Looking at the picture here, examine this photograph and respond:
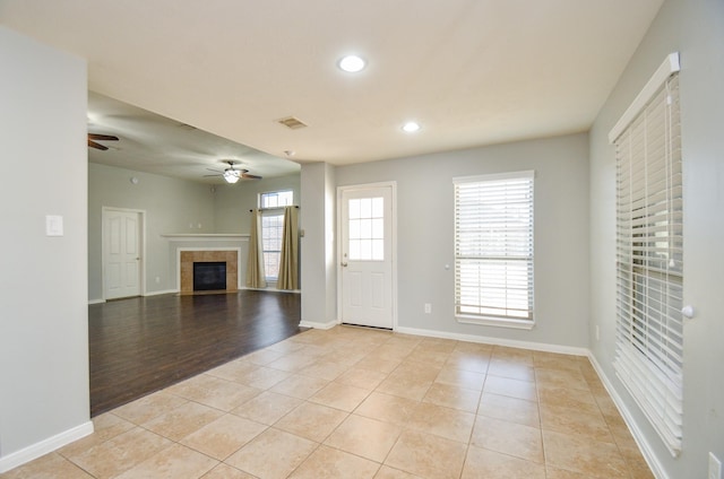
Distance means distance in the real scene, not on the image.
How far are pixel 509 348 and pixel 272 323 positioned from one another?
3238mm

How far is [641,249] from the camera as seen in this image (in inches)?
73.3

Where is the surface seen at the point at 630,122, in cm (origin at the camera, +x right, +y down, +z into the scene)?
(165, -72, 201)

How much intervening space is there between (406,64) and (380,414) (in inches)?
92.7

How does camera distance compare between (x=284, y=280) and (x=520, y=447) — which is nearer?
(x=520, y=447)

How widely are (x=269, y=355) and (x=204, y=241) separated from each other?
5541 millimetres

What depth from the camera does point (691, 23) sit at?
4.33 feet

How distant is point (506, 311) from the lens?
3.73 meters

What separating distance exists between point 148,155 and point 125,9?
5.07m

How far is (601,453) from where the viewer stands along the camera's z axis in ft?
6.11

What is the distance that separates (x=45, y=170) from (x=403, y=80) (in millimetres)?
2232

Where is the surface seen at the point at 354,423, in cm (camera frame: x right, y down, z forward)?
(-5, 124, 220)

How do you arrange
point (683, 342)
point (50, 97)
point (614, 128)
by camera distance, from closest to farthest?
point (683, 342), point (50, 97), point (614, 128)

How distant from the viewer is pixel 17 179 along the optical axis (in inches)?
68.9

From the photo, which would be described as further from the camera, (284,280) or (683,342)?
(284,280)

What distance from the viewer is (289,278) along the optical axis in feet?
25.7

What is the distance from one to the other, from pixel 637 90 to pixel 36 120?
3436 millimetres

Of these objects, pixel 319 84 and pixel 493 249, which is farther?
pixel 493 249

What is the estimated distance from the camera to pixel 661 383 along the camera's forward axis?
1.61 meters

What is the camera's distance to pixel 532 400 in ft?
8.18

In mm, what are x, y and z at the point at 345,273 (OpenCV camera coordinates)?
(-237, 497, 4715)

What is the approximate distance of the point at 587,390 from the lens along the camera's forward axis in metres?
2.63

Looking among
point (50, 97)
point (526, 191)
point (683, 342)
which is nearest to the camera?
point (683, 342)
